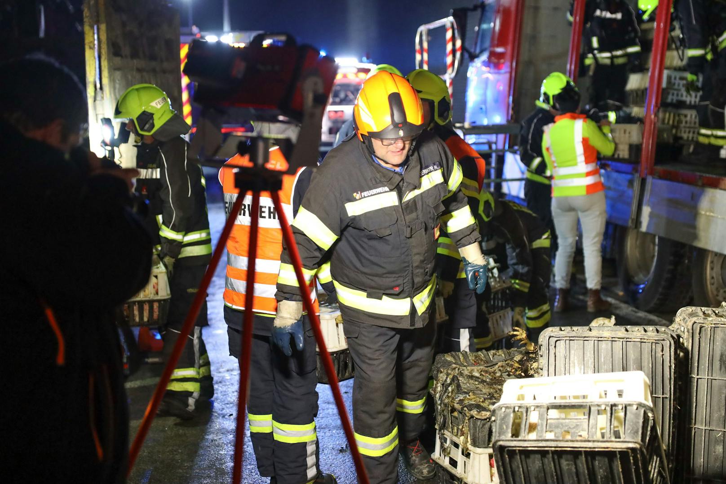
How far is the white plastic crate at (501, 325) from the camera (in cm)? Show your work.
Edge pixels: (501, 310), (501, 339)
Physical size ≈ 19.5 cm
Apparent size = 339 - 310 = 29 px
Focal length ≈ 720 px
Depth = focal length × physical size / apparent size = 720 × 19.5 / 29 = 484.1 cm
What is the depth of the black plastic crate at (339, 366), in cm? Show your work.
Edge pixels: (316, 366), (354, 366)
Physical size ≈ 20.4 cm
Apparent size = 354 - 316 = 38 px
Depth = focal length × physical size / apparent size = 720 × 20.4 / 38 = 386.5 cm
